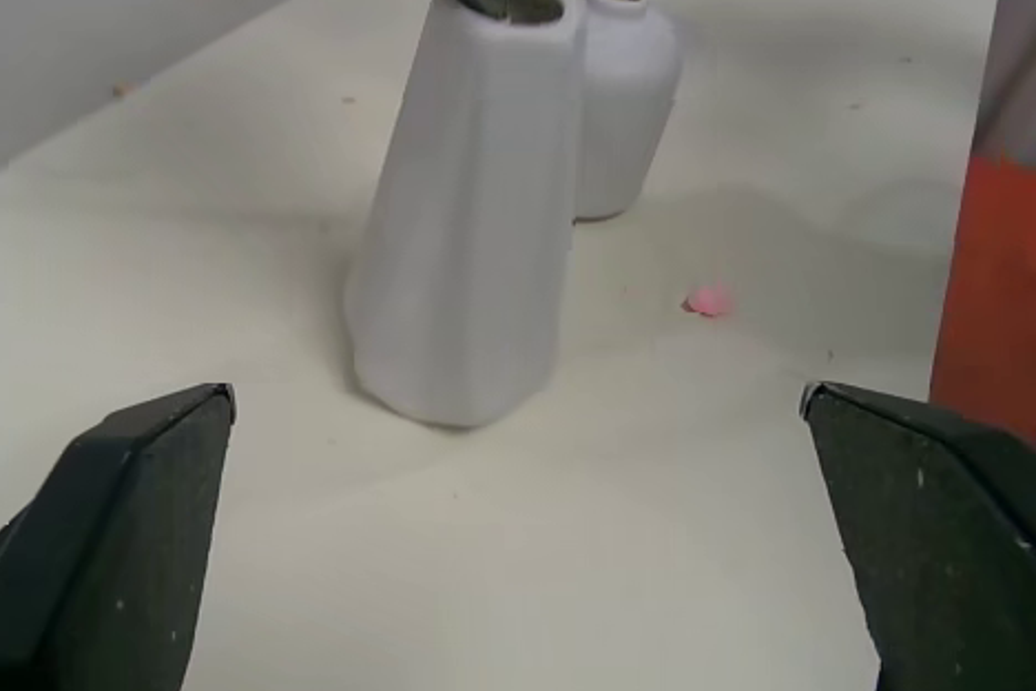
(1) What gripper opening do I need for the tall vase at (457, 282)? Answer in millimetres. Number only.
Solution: 59
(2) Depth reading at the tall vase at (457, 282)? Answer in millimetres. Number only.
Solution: 258
